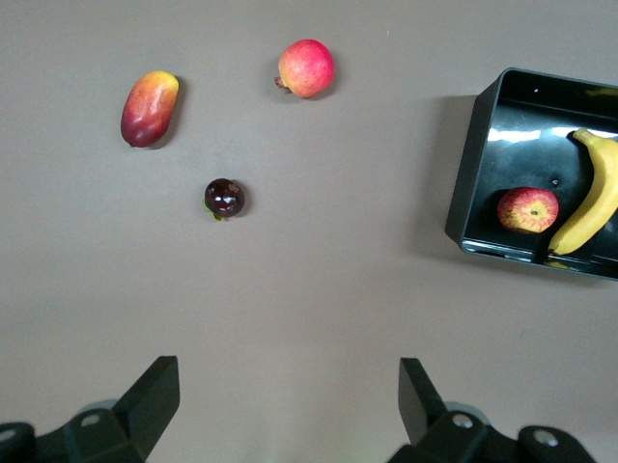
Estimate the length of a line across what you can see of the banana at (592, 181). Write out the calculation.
Actual size ≈ 16.7 cm
Edge pixels: (578, 248), (602, 137)
Size in the image = sqrt((602 - 578)^2 + (248 - 137)^2) = 114 px
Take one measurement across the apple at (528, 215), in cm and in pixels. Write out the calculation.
Actual size ≈ 6.4 cm
Edge pixels: (528, 187), (528, 232)
Size in the image = 232 - 187 = 45 px
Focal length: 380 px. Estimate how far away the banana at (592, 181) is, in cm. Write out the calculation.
Distance from the camera = focal length * actual size / size in the image = 380 * 16.7 / 114 = 55.7 cm
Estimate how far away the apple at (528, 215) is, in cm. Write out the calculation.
Distance from the camera = focal length * actual size / size in the image = 380 * 6.4 / 45 = 54.0 cm
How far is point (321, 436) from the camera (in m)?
0.663
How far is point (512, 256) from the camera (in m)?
0.595
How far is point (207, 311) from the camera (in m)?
0.639
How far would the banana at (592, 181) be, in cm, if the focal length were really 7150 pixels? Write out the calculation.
Distance from the camera = focal length * actual size / size in the image = 7150 * 16.7 / 114 = 1047.4 cm
